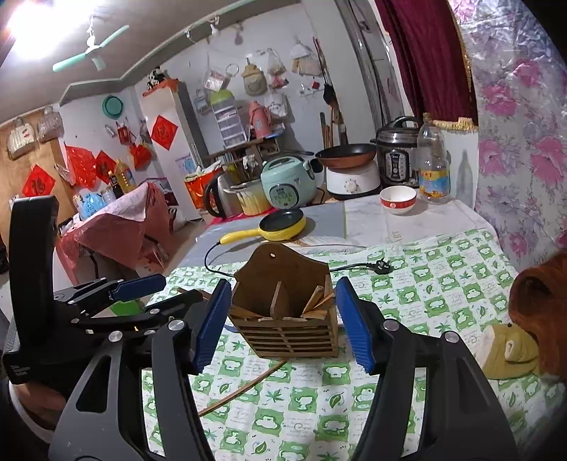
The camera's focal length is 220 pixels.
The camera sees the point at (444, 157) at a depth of 52.6 centimeters.
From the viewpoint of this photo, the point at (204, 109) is 219.7 centimeters away.
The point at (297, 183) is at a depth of 82.4 centimeters.
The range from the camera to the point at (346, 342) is 31.9 centimeters.
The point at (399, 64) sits 66.5 centimeters from the camera.
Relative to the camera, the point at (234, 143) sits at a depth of 203.0 centimeters.
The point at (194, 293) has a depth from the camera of 15.6 centimeters.
